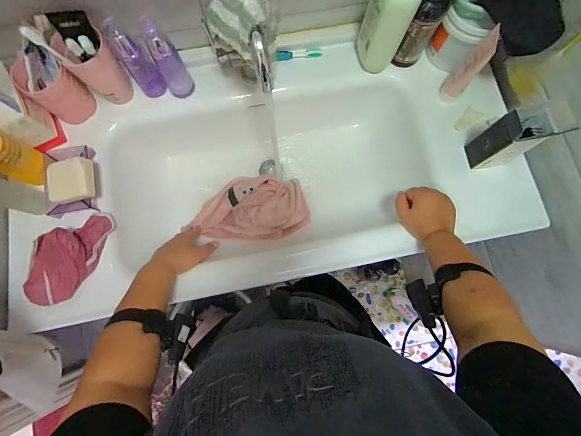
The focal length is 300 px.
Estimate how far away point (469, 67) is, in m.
0.535
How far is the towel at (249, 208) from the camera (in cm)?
67.5
